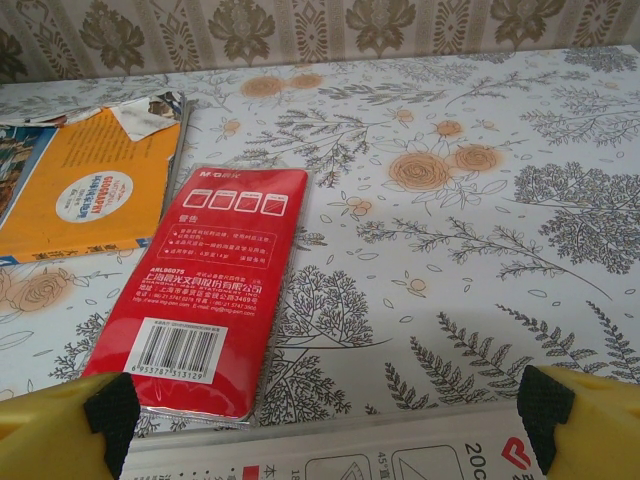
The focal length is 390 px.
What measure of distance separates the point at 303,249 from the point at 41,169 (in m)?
0.21

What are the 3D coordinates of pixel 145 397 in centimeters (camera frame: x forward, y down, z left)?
(16.9, 6.9, 7.7)

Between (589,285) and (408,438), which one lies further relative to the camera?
(589,285)

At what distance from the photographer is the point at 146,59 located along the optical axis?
1.408 ft

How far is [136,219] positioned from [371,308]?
156 millimetres

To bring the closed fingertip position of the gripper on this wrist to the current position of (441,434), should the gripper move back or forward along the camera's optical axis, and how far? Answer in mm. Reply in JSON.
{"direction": "forward", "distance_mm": 63}

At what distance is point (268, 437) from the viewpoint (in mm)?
160

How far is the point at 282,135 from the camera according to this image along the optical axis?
0.30m

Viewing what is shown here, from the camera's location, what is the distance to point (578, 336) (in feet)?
0.58

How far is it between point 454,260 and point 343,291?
6.3 cm

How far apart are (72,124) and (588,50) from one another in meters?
0.46

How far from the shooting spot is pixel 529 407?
0.297 feet

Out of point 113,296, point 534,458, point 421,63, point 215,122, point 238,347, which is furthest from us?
point 421,63

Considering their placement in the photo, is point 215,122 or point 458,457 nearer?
point 458,457

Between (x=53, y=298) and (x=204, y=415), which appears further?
(x=53, y=298)

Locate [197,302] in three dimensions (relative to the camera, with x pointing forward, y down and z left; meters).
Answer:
(0.194, 0.031, 0.062)

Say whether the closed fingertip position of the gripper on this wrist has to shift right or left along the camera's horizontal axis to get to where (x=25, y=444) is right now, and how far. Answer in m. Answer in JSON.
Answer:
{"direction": "left", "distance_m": 0.049}

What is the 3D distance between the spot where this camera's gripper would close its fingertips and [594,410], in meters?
0.05

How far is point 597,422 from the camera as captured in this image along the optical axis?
6.9cm

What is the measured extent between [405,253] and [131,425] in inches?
6.31

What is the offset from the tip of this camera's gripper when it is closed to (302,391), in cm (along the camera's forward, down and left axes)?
(7.9, 3.1, 1.0)

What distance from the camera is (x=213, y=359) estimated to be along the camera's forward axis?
17.5 cm

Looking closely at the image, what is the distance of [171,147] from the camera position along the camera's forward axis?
28.9cm

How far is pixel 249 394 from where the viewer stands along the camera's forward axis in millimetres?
167

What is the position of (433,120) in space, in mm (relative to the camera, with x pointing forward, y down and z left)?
(302, -92, -86)

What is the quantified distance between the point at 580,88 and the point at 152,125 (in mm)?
348

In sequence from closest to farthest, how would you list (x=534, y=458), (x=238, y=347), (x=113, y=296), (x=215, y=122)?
(x=534, y=458) < (x=238, y=347) < (x=113, y=296) < (x=215, y=122)
